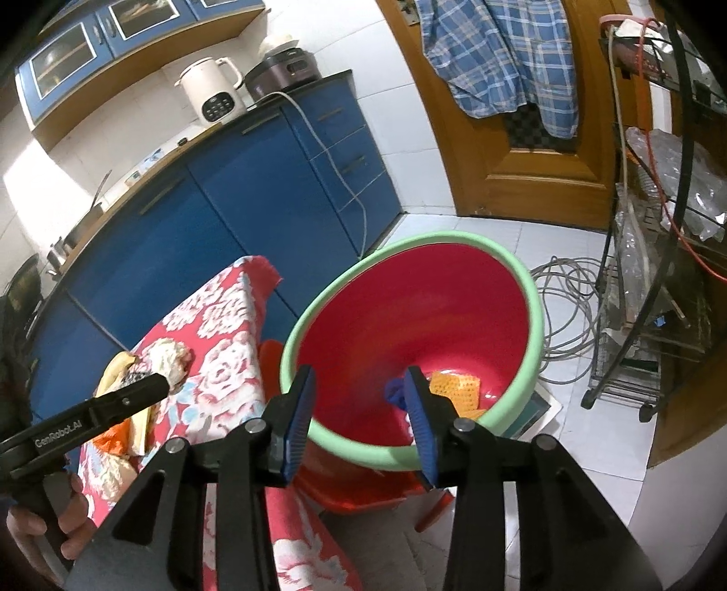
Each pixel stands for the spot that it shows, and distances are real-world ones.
How far apart, point to point, are the spot at pixel x=342, y=166 and the spot at pixel x=227, y=160? approx. 479 millimeters
Find the depth of the spot at pixel x=563, y=256. approx. 820 millimeters
How far back from the lens is the spot at pixel x=227, y=160? approx. 676 millimeters
When you look at this photo, can you tell me which of the two, the spot at pixel x=342, y=166 or the spot at pixel x=340, y=388, is positioned farther away from the camera that took it? the spot at pixel x=342, y=166
